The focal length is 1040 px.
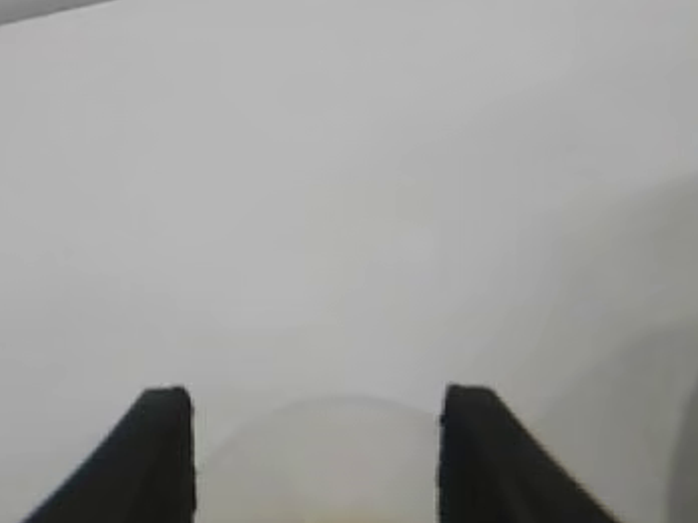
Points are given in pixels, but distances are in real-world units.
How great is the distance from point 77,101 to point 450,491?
0.308 meters

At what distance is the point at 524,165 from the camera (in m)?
0.369

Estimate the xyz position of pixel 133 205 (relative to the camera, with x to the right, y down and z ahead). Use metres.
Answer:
(-0.075, -0.019, 0.356)

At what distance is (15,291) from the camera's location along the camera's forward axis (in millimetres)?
333

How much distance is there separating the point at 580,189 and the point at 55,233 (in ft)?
0.593

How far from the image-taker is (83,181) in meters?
0.363

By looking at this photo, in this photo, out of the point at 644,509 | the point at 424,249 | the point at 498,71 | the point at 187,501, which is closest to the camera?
the point at 187,501

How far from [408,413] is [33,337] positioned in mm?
119

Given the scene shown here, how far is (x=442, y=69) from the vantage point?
15.74 inches

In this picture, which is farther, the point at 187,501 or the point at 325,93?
the point at 325,93

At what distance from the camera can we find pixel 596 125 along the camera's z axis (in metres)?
0.381

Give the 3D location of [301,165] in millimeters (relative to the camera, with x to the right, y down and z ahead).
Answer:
(-17, -34, 369)

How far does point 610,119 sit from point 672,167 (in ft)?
0.099

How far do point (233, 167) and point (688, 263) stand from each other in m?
0.157

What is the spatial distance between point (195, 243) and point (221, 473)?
3.36 inches

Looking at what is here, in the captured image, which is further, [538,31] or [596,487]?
[538,31]

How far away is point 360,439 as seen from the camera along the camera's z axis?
0.301 m

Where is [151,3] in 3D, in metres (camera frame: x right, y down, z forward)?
(-0.082, -0.107, 0.424)

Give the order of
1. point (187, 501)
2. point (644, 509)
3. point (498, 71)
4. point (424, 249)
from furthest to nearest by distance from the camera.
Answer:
1. point (498, 71)
2. point (424, 249)
3. point (644, 509)
4. point (187, 501)

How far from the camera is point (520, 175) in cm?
36.5

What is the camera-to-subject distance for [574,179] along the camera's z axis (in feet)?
1.196

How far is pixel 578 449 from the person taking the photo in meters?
0.299
